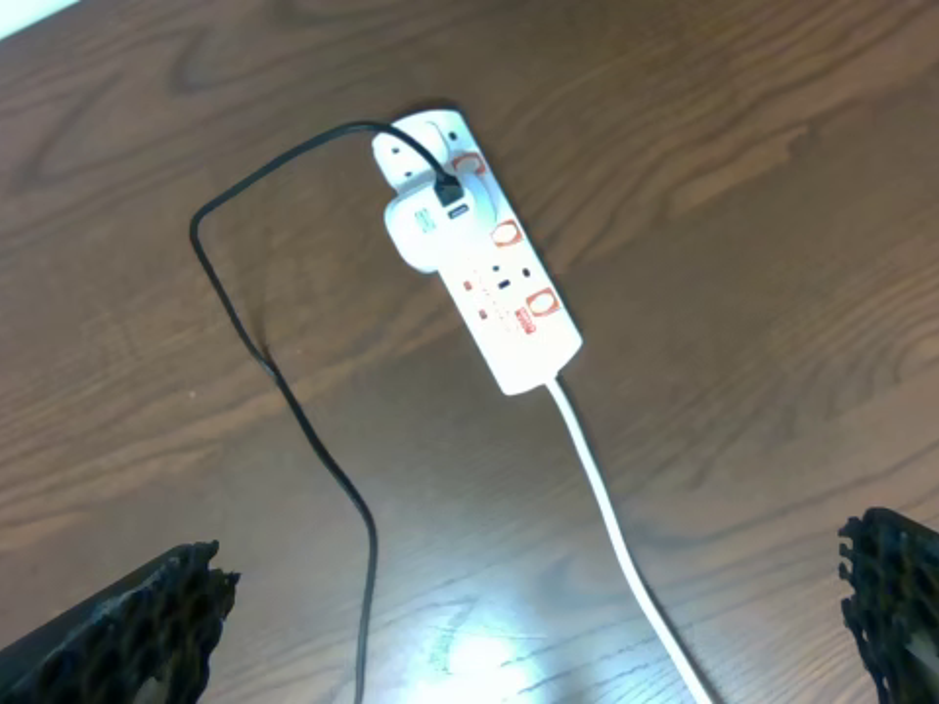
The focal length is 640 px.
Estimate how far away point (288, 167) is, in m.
0.47
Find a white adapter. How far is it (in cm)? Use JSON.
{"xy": [462, 237], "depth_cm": 40.6}
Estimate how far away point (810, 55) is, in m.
0.47
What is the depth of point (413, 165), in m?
0.44
